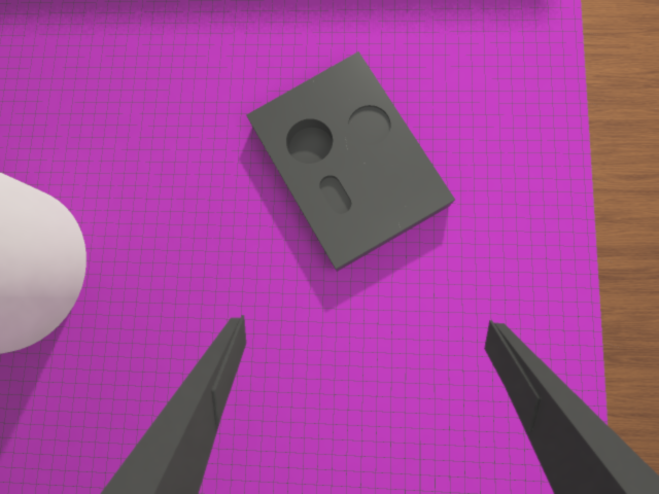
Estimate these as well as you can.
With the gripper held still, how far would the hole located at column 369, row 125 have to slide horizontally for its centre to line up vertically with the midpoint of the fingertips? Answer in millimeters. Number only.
178
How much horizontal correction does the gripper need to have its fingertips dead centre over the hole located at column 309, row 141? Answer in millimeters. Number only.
168
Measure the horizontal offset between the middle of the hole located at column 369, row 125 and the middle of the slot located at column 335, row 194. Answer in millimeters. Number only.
74
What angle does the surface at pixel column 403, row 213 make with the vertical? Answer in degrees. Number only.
90
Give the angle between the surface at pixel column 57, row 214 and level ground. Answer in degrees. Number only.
87
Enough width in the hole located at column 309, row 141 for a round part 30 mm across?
yep
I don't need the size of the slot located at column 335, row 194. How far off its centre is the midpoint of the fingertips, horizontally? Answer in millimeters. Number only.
112
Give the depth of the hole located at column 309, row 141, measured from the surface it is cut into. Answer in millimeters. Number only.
19
